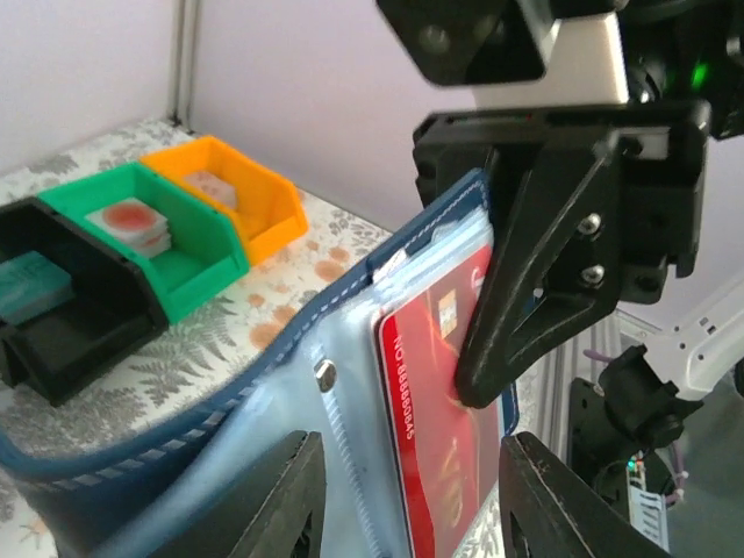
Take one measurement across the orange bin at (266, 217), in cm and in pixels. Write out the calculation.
Actual size ≈ 18.6 cm
Opposite edges: (186, 144), (291, 241)
Size in pixels = √((291 - 186)² + (241 - 144)²) = 143 px
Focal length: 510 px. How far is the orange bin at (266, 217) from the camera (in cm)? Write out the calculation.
Depth = focal length × actual size / size in pixels = 510 × 18.6 / 143 = 66.3 cm
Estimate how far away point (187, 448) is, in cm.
7.8
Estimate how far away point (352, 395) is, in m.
0.106
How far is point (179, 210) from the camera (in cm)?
57.5
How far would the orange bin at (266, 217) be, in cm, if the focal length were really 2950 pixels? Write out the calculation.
Depth = focal length × actual size / size in pixels = 2950 × 18.6 / 143 = 383.7 cm
